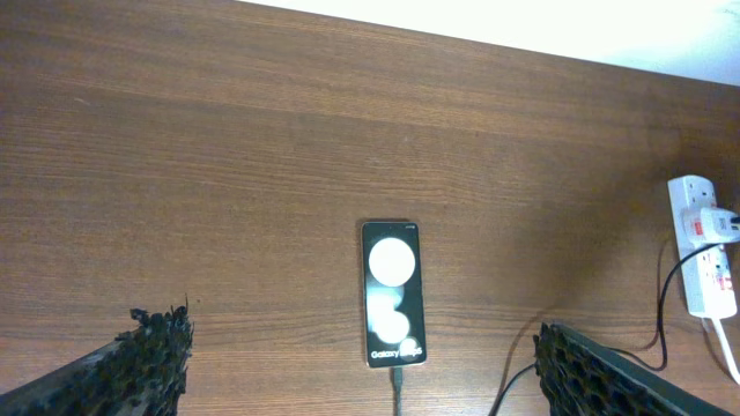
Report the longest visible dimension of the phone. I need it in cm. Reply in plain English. It comes to about 16.5 cm.
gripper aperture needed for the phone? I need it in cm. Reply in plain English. roughly 6.9 cm
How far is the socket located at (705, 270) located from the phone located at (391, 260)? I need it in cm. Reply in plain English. Estimated: 46.2 cm.
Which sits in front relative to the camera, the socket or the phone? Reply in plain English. The phone is closer.
